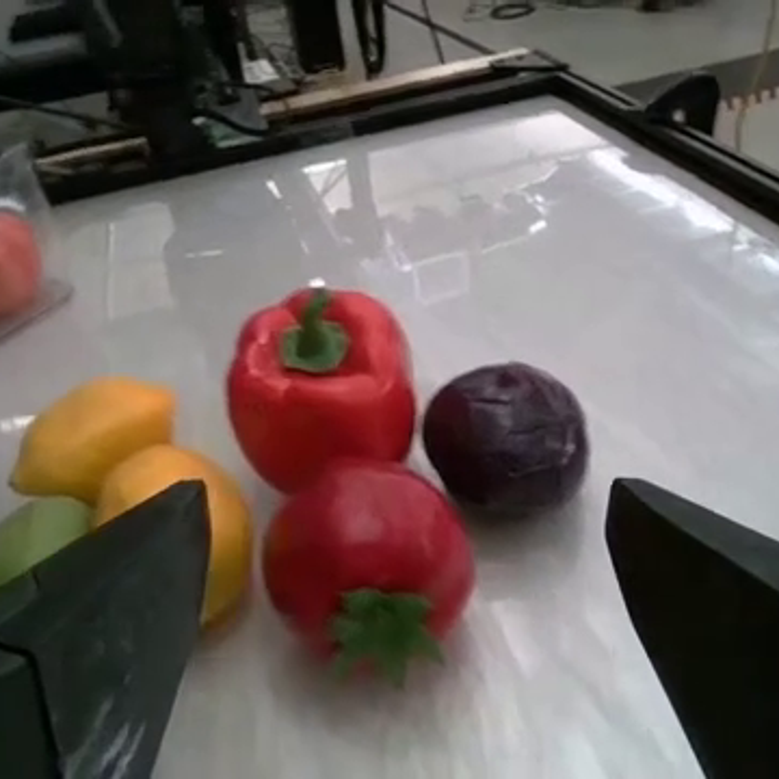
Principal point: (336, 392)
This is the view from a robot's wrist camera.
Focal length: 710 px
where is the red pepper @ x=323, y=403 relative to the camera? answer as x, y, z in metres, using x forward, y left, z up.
0.256, 0.008, -0.003
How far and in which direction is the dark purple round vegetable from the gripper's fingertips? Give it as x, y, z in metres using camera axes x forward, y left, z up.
0.144, -0.046, 0.002
